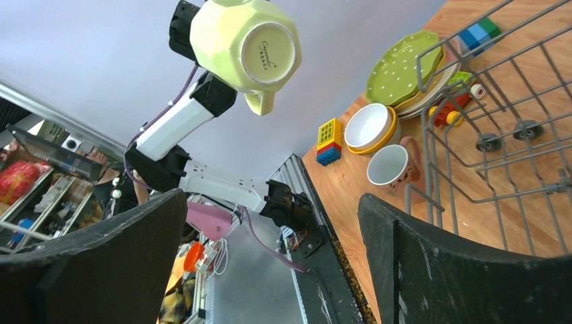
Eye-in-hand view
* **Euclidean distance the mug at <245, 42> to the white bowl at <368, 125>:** 46.4 cm
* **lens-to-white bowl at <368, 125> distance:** 62.4 cm
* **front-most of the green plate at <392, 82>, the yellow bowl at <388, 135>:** The yellow bowl
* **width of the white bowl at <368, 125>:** 11.0 cm
